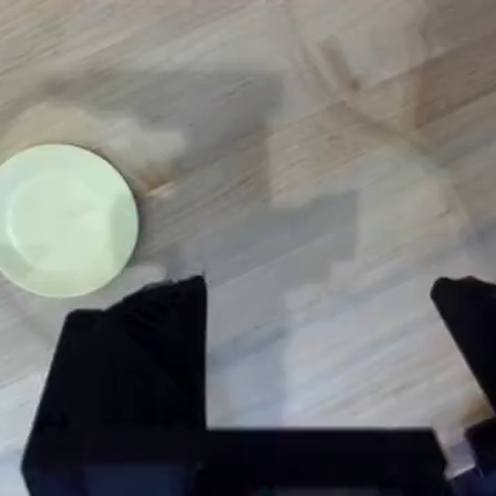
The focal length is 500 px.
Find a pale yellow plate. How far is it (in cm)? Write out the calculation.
Location: (59, 208)
Edges: (58, 145), (58, 296)
Size in pixels = 296 - 145 = 151 px
Physical size ≈ 11.5 cm
Distance from the camera = focal length · physical size / size in pixels = 500 · 11.5 / 151 = 38.1 cm
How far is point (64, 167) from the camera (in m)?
0.368
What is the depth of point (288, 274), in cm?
41.0
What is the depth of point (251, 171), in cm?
39.0
